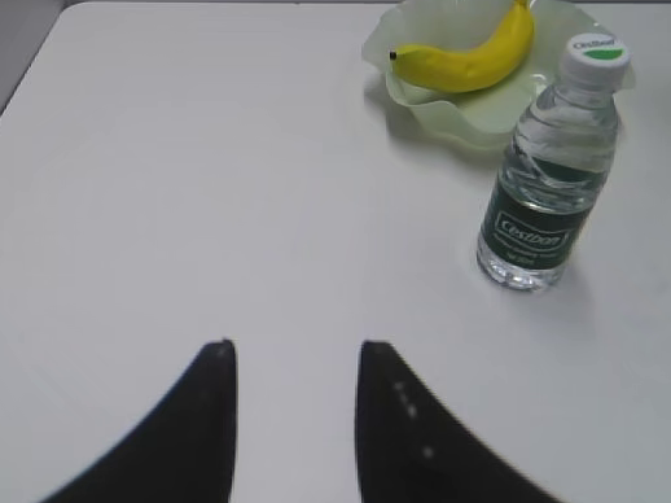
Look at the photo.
### Panning which way, right or left, would be sensible if you want the bottle at pixel (553, 174) centred in the shot?
right

### To get the banana at pixel (424, 65) sliding toward the bottle at pixel (553, 174), which side of it do I hit, right or left, camera view?
left

